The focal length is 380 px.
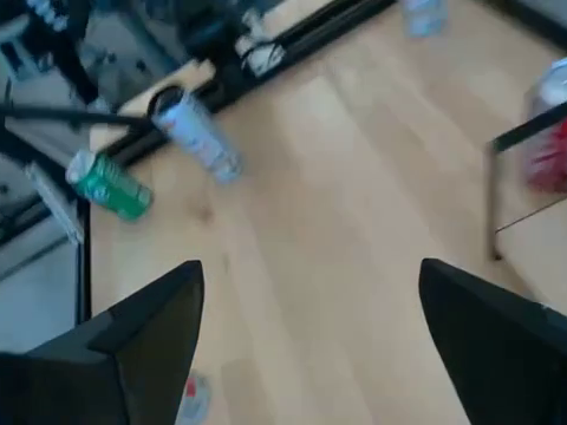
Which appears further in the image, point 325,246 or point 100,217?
point 100,217

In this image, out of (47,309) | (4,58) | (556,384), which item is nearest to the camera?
(556,384)

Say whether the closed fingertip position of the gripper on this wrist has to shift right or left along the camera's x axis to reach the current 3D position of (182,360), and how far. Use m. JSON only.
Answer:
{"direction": "left", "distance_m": 0.032}

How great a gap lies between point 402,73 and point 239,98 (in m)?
0.279

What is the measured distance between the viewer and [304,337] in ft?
1.384

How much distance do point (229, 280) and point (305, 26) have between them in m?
0.467

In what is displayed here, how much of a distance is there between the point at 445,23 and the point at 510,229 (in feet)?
1.205

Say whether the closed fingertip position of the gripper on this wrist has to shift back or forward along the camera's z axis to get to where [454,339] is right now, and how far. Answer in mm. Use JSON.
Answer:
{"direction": "back", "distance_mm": 20}

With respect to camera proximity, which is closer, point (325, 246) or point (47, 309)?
point (325, 246)

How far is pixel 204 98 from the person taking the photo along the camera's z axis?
69.7 centimetres

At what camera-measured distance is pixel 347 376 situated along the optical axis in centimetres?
38.5

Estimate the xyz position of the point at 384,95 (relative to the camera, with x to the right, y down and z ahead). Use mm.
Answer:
(142, -166, 546)

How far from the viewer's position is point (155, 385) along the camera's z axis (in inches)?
2.87

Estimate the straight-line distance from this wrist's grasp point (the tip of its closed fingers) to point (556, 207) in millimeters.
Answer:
327

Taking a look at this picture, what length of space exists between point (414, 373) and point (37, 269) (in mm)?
701

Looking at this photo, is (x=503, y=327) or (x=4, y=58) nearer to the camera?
(x=503, y=327)

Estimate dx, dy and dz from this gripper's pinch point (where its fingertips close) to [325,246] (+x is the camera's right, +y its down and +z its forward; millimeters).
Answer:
(41, 21, 357)

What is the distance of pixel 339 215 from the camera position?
18.85 inches

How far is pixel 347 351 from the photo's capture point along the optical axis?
1.300 feet

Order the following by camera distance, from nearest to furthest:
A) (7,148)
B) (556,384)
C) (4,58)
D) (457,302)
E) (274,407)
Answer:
1. (556,384)
2. (457,302)
3. (274,407)
4. (4,58)
5. (7,148)

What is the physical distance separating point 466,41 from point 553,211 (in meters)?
0.304

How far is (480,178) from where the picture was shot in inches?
16.84

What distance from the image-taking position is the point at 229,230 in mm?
540

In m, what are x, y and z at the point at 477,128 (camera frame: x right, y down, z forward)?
(0.230, -0.100, 0.459)

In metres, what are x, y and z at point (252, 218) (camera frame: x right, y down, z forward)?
(-0.044, 0.009, 0.534)

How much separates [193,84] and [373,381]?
62.2 centimetres

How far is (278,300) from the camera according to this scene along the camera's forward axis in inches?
17.97
